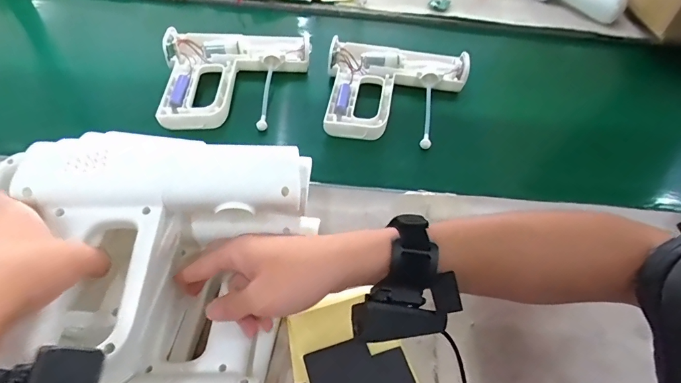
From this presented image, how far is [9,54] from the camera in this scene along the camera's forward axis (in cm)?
81.3

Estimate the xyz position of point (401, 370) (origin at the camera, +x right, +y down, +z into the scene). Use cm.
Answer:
(5.5, 16.3, 36.6)

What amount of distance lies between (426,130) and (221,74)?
1.005 ft

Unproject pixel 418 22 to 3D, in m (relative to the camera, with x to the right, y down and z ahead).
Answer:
(0.143, -0.309, 0.733)

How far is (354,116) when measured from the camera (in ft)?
1.807

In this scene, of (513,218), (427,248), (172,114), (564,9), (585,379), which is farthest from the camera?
(564,9)

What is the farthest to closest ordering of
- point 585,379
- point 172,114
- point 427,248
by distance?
point 172,114, point 585,379, point 427,248

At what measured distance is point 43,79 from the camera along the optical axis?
33.85 inches

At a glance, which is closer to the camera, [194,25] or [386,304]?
[386,304]

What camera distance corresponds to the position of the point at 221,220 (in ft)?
1.175

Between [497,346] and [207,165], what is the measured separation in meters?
0.322

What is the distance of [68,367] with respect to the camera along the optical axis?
209 mm

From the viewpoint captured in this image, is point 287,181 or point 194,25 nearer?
point 287,181

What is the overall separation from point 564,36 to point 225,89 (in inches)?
23.84

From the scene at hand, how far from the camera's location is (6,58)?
81.2 centimetres

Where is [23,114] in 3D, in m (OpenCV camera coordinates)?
(-0.683, -0.165, 0.862)

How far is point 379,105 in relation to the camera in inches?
22.78

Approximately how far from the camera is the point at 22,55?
32.52 inches

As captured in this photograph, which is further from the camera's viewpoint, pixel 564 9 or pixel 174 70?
pixel 564 9

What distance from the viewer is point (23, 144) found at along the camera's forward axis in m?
0.878

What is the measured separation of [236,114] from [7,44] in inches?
23.59

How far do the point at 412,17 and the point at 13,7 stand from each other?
77.1 centimetres

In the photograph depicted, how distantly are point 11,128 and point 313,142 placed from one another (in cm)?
72.0
